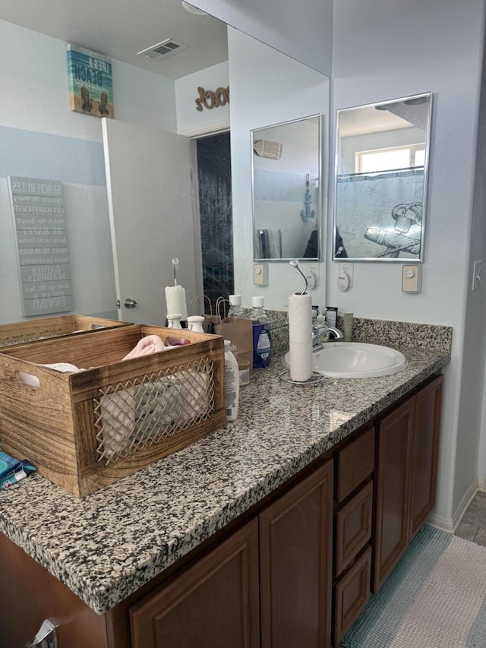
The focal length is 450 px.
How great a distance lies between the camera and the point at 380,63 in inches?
75.9

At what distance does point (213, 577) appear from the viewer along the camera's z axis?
85 centimetres

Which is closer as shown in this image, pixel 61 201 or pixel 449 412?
pixel 61 201

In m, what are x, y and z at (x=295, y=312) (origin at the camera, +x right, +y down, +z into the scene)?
(0.17, -0.04, 1.48)

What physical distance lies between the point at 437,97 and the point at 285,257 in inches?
34.5

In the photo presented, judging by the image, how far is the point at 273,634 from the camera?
1.06 m

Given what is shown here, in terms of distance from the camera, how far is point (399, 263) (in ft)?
6.62

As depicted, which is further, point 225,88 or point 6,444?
point 225,88

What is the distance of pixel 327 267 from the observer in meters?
2.22

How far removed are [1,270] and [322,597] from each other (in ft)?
3.91

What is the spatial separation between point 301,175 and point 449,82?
68 cm

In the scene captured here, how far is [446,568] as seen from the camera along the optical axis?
186cm

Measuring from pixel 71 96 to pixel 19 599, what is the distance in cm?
112

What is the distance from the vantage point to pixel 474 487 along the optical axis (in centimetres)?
237

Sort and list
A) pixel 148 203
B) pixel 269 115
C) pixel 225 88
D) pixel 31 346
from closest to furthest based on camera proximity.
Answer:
1. pixel 31 346
2. pixel 148 203
3. pixel 225 88
4. pixel 269 115

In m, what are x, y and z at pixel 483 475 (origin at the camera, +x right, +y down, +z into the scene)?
(1.29, 0.81, 2.41)

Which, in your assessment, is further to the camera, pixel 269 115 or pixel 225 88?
pixel 269 115

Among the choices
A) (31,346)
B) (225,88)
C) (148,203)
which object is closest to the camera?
(31,346)

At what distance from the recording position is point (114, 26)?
46.5 inches

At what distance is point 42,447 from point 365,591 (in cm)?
122

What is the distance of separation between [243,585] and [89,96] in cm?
118

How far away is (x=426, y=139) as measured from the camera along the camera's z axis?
6.07ft

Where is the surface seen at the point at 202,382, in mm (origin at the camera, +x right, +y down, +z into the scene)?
(-97, 140, 1075)
